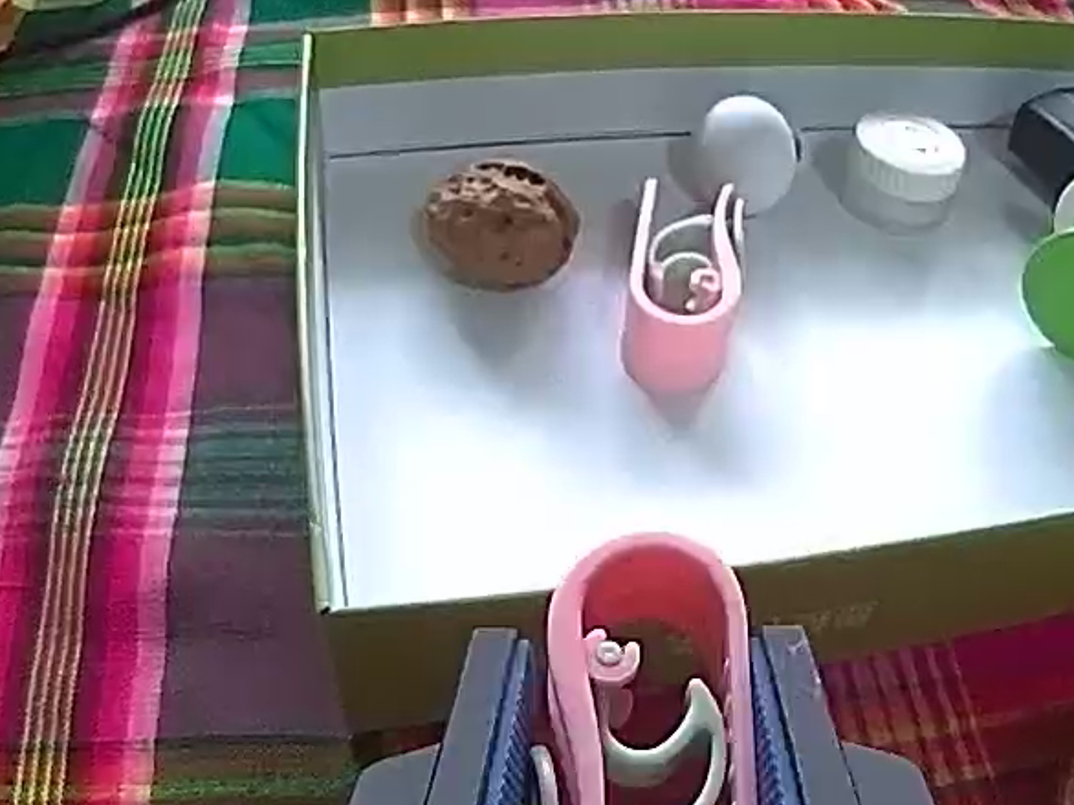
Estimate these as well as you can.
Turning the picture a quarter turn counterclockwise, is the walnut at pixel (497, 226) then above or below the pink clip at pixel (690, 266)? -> Below
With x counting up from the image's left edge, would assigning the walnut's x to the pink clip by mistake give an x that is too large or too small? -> Too small
